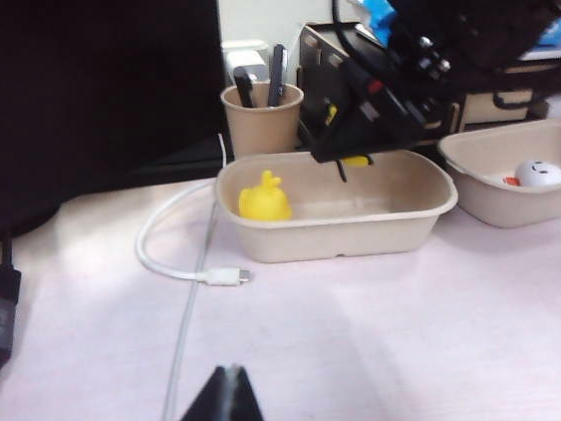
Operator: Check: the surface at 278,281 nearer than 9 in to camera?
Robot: no
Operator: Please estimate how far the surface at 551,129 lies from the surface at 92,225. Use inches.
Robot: approx. 17.5 in
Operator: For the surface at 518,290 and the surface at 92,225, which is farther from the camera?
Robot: the surface at 92,225
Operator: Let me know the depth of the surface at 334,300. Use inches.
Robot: approx. 12.4 in
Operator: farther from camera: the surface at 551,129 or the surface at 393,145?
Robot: the surface at 551,129
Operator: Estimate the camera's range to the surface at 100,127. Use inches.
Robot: approx. 13.4 in
